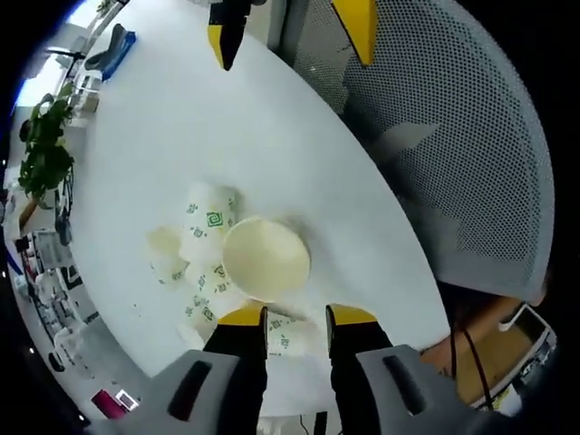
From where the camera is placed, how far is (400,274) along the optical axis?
22.0 centimetres

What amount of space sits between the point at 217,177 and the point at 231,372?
0.764ft

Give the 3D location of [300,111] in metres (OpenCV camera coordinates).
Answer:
(0.007, -0.127, 0.206)

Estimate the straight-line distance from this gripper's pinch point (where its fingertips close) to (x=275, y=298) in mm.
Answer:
36

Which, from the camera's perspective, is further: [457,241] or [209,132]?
[209,132]

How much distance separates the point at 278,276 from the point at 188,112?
10.42 inches

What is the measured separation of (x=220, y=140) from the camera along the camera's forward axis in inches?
8.94

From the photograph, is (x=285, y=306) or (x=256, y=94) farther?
(x=285, y=306)

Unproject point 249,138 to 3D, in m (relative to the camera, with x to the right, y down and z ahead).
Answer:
(-0.056, -0.099, 0.221)

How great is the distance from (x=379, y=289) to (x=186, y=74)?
0.45 meters

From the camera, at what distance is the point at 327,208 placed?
8.70 inches

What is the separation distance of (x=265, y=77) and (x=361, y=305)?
0.34 metres

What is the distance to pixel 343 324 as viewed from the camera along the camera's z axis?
0.08 m

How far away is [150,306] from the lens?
31.7 cm

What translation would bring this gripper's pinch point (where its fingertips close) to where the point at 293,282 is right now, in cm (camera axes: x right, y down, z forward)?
(0.2, 0.2, 2.5)

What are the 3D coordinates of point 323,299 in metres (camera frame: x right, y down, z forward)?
(0.040, 0.110, 0.241)

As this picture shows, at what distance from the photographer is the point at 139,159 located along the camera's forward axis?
0.26m

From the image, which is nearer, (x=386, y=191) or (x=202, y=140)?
(x=386, y=191)

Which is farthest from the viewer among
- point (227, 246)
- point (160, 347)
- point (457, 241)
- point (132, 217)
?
point (160, 347)

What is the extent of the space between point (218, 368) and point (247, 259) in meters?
0.11

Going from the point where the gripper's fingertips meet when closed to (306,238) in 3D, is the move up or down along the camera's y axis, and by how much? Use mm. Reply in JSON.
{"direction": "up", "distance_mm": 25}

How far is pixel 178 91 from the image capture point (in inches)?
8.79

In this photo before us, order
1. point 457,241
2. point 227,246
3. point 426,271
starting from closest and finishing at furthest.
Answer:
point 227,246 → point 457,241 → point 426,271

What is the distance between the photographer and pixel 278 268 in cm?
15.4

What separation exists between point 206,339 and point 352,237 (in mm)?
227

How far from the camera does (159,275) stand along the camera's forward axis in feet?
0.70

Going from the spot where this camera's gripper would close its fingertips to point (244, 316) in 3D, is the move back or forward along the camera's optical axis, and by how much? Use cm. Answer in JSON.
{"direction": "back", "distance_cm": 3.8}
